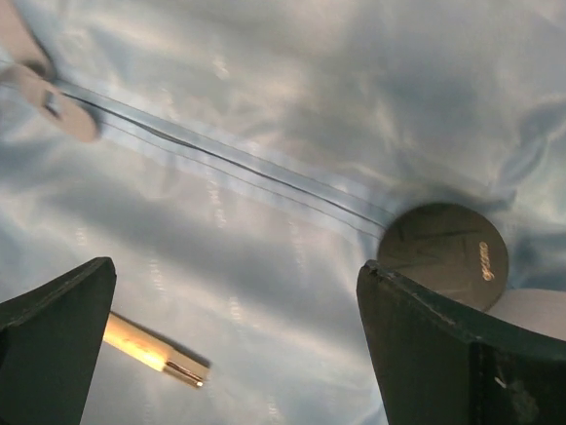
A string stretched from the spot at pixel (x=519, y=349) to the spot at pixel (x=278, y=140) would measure 18.8 cm.
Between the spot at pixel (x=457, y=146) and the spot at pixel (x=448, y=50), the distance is 4.8 cm.
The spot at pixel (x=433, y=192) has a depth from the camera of 23.1 cm.
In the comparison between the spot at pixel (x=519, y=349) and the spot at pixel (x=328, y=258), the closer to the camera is the spot at pixel (x=519, y=349).
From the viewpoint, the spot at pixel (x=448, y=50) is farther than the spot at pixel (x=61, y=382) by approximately 11.5 cm.
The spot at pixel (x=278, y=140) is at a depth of 24.6 cm.
